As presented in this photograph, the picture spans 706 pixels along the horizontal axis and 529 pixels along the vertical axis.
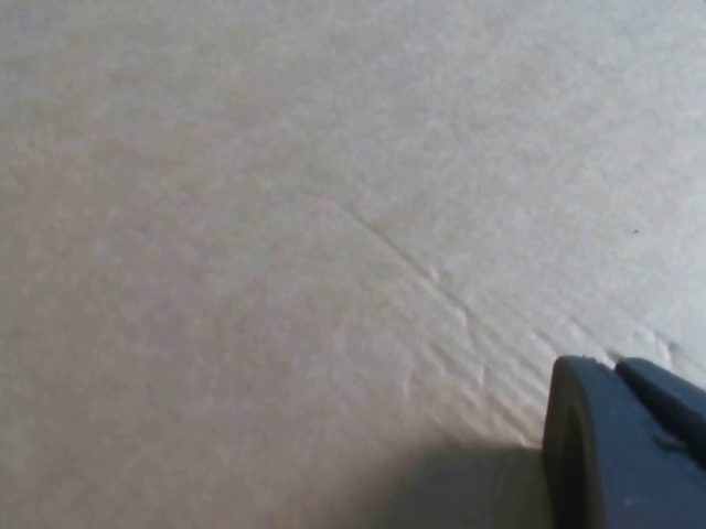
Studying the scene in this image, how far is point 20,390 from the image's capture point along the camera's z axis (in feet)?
0.387

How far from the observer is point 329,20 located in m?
0.183

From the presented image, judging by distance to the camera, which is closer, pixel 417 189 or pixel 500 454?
pixel 500 454

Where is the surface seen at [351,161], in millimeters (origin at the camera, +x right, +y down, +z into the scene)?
(-1, -26, 158)

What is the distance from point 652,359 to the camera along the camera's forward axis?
0.143 meters

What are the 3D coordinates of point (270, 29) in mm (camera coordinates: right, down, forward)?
(-22, -64, 177)

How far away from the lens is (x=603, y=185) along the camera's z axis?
16.8 centimetres

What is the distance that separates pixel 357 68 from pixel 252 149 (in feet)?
0.131

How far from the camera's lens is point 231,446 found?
0.388 feet

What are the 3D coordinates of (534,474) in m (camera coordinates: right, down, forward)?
(0.033, 0.037, 0.124)

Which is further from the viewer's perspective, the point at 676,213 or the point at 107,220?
the point at 676,213

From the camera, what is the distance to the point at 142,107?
156 mm

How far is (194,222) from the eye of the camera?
0.466 feet

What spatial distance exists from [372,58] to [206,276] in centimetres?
7.9

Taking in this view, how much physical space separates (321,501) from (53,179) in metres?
0.086

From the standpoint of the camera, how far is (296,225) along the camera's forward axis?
146 mm

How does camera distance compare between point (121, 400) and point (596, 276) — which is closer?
point (121, 400)

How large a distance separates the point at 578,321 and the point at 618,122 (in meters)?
0.066

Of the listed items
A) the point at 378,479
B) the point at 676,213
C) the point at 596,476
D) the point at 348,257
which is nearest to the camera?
the point at 596,476

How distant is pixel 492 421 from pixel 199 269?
0.065 meters

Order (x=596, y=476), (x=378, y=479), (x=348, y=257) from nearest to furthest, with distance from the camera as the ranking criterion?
1. (x=596, y=476)
2. (x=378, y=479)
3. (x=348, y=257)

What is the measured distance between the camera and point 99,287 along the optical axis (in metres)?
0.131

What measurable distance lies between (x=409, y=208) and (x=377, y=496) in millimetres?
65
